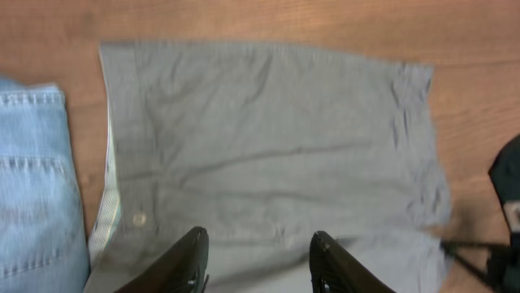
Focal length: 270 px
To centre the pocket in the next shot, should the wrist yaw right or left?
left
On a centred gripper, which side is a bumper pad against the light-blue cloth seen at 44,255 least needed, right or left?
right
